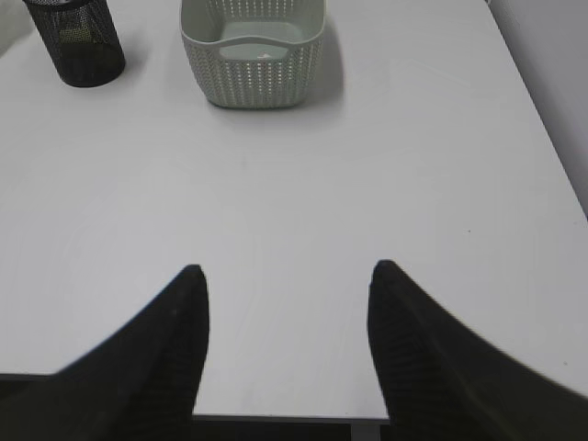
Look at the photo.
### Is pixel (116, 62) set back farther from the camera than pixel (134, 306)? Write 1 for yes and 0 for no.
1

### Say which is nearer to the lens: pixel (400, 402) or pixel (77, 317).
pixel (400, 402)

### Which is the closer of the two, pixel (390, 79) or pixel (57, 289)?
pixel (57, 289)

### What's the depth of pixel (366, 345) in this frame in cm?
approximately 33.0 centimetres

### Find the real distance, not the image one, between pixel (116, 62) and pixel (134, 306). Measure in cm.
approximately 30.6 centimetres

